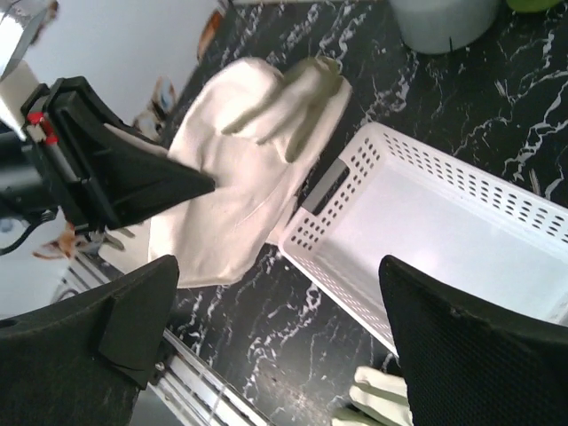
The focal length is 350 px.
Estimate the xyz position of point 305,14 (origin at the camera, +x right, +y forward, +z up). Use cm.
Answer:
(4.3, 70.6, 41.4)

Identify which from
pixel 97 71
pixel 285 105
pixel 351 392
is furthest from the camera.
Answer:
pixel 97 71

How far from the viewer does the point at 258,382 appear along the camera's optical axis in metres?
0.504

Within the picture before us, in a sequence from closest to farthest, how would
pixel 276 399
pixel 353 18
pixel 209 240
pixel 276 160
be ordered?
pixel 276 160 → pixel 209 240 → pixel 276 399 → pixel 353 18

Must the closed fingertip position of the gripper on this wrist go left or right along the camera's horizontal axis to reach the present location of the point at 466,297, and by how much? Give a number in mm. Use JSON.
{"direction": "right", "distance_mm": 53}

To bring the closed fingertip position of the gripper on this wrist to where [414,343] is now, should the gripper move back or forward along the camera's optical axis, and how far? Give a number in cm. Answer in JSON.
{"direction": "back", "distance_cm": 3.9}

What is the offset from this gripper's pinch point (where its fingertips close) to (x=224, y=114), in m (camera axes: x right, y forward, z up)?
(-0.038, 0.086, 0.088)

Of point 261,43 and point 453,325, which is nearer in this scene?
point 453,325

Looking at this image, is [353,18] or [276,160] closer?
[276,160]

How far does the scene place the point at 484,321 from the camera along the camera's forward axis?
3.02 inches

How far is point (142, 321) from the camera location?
111mm

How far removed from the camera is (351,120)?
57.0 cm

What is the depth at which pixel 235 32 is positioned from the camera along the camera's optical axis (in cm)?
80.5

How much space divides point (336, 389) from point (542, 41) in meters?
0.536

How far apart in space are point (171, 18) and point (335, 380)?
0.848 m

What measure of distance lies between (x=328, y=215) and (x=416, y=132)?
0.178m

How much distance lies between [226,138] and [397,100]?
14.64 inches

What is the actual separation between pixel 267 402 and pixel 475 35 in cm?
60.5

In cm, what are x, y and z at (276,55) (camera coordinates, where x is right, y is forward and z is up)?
(-1.7, 71.0, 33.1)

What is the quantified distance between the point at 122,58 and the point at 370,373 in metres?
0.795

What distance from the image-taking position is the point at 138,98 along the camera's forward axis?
2.714 ft

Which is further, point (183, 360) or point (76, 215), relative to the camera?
point (183, 360)

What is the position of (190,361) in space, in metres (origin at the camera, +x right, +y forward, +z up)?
(-0.156, 0.574, -0.240)

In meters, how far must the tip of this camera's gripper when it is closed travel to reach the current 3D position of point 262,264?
0.421

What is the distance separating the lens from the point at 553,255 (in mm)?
379

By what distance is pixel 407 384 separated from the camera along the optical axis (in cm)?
11.7

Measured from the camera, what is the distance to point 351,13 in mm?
645
